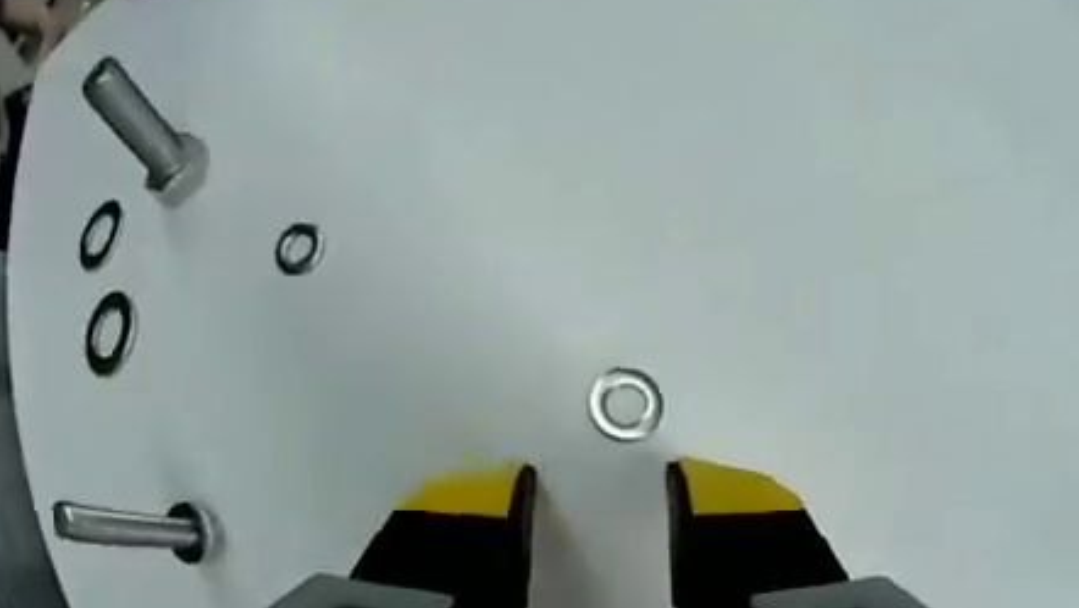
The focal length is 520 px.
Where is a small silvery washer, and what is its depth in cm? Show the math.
Position in the image: (626, 406)
Endpoints: (590, 398), (662, 413)
Size in pixels = sqrt((662 - 590)^2 + (413 - 398)^2) = 74 px
Actual size: about 2.1 cm
Depth = focal length * actual size / size in pixels = 520 * 2.1 / 74 = 14.8 cm
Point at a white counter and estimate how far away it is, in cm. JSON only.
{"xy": [787, 42], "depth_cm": 20.8}
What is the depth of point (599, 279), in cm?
15.6
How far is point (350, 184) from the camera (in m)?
0.175
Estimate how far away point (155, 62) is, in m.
0.227
